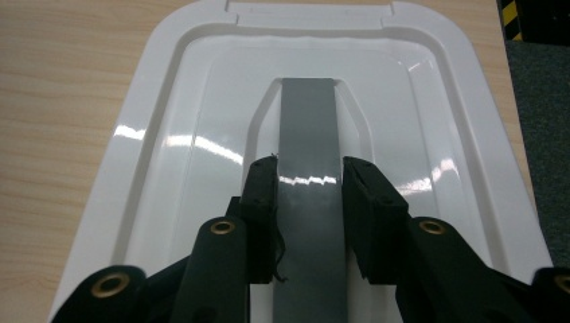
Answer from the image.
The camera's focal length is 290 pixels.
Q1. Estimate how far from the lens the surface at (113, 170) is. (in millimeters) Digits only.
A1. 127

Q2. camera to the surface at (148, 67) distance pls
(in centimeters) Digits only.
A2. 15

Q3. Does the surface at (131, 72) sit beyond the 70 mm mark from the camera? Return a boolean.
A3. True

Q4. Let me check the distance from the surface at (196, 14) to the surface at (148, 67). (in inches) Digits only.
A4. 2

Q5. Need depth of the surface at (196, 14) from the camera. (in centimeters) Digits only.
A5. 17

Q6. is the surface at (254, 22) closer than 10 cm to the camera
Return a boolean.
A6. False

